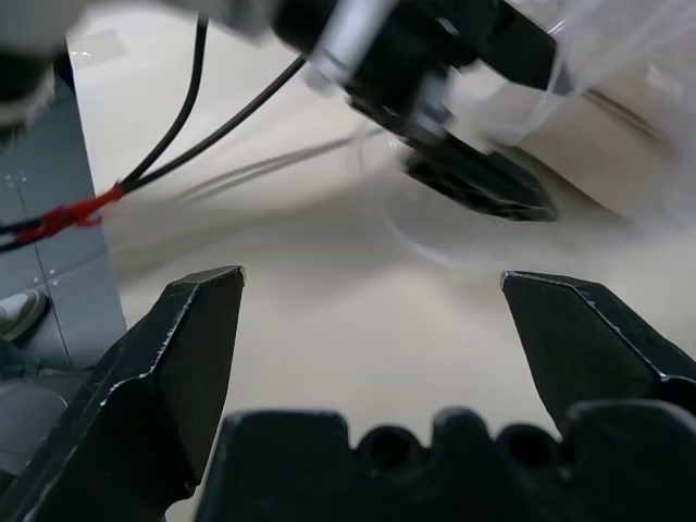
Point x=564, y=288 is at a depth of 0.077 metres.
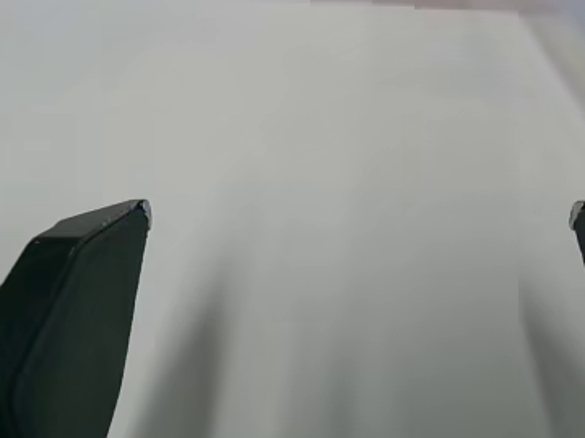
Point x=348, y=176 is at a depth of 0.176 metres.
